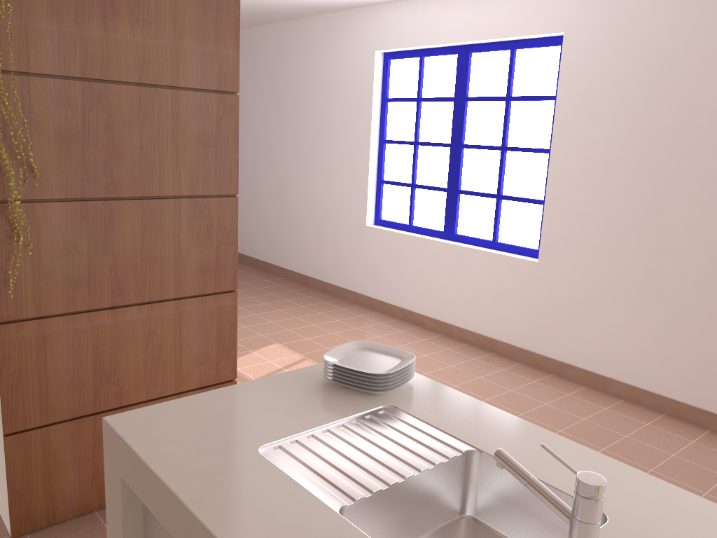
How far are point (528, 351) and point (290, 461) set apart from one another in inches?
125

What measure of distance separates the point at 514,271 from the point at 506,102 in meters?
1.16

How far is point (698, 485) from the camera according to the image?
9.19 feet

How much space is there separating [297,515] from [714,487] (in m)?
2.46

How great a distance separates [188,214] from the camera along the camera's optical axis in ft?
7.90

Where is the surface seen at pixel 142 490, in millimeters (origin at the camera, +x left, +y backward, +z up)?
(444, -1278, -455)

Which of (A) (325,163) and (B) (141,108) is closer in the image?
(B) (141,108)

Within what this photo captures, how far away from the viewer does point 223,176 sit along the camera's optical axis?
247 centimetres

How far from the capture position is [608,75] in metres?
3.61

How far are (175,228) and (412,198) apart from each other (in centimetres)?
291

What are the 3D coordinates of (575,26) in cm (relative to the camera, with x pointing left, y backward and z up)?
(-130, -373, 145)

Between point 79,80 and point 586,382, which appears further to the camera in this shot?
point 586,382

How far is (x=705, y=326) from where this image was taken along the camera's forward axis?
11.0 feet

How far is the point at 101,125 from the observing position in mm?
2133

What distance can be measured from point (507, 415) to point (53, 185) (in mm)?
1618

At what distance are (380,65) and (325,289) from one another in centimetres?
208

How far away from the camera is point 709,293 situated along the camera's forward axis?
3.31 m

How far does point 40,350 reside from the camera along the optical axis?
2144 millimetres

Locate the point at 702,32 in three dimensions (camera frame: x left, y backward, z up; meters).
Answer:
(-1.78, -3.21, 1.22)

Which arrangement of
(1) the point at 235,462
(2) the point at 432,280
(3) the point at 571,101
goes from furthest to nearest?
(2) the point at 432,280
(3) the point at 571,101
(1) the point at 235,462

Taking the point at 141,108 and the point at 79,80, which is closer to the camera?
the point at 79,80

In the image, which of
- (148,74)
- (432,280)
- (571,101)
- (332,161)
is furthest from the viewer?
(332,161)

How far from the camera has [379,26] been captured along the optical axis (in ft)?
16.4
